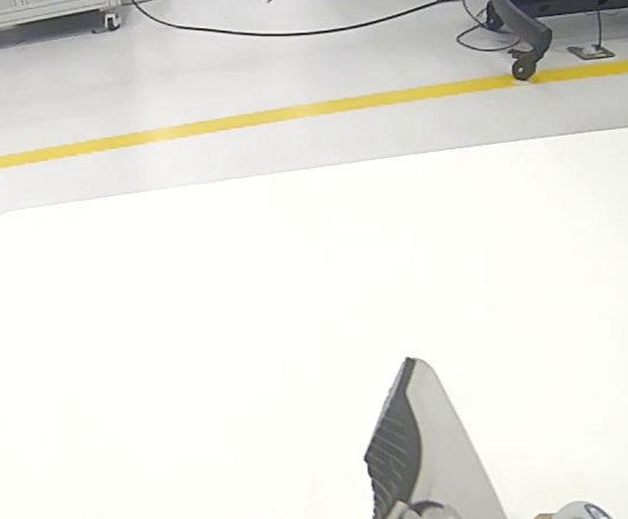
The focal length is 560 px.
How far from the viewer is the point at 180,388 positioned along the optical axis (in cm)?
31.2

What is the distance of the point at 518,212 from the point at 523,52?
189.2cm

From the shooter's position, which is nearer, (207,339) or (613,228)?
(207,339)

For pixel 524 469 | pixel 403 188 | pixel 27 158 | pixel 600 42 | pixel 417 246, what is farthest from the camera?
pixel 600 42

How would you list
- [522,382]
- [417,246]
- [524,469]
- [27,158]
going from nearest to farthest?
[524,469]
[522,382]
[417,246]
[27,158]

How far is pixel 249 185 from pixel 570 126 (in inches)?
66.47

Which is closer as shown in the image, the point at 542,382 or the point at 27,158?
the point at 542,382

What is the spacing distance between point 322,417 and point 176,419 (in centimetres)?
7.8

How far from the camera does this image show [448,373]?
0.33 meters

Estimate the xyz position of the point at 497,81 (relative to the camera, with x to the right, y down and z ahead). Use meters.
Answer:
(0.585, -0.581, 2.190)

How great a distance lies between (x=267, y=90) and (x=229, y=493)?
6.767 ft

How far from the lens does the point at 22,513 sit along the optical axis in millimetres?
243

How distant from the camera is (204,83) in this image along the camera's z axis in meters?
2.25

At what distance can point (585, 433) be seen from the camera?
0.31 metres

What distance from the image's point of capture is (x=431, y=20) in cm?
264.7

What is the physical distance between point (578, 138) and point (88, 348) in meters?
0.42

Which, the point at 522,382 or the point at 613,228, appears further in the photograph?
the point at 613,228

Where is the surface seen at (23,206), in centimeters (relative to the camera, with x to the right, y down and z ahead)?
(-87.3, -18.5, 160.3)

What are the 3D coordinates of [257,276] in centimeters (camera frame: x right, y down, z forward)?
(-3.7, 1.1, 38.8)

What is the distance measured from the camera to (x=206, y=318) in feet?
1.17

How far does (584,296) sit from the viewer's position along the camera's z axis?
38.6 centimetres

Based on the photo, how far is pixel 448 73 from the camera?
2.25 m

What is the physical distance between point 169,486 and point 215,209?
0.779ft
